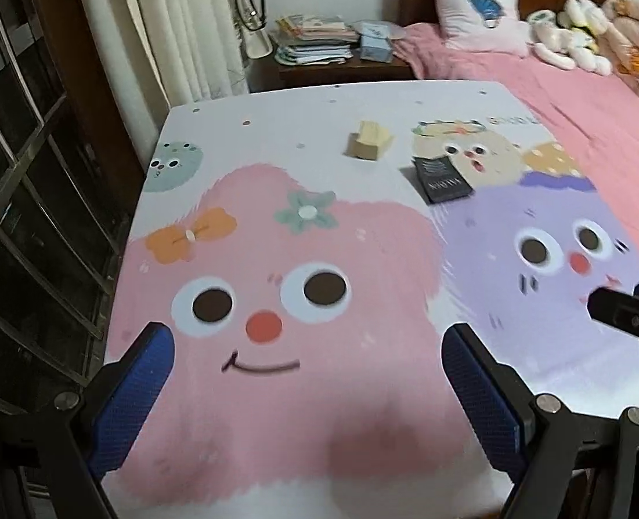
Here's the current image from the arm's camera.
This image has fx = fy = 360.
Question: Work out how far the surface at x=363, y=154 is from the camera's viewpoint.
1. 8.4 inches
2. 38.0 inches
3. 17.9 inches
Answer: 3. 17.9 inches

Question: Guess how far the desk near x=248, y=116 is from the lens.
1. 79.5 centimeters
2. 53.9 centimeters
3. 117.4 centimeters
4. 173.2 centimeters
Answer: 2. 53.9 centimeters

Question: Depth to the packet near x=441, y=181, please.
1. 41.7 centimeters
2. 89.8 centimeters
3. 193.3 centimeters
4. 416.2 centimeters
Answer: 1. 41.7 centimeters

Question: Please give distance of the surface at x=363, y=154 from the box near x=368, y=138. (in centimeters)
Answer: 2.2 centimeters

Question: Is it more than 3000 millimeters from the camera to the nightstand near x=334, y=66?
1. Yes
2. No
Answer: 2. No

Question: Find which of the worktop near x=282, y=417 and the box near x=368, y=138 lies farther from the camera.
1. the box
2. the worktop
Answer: 1. the box

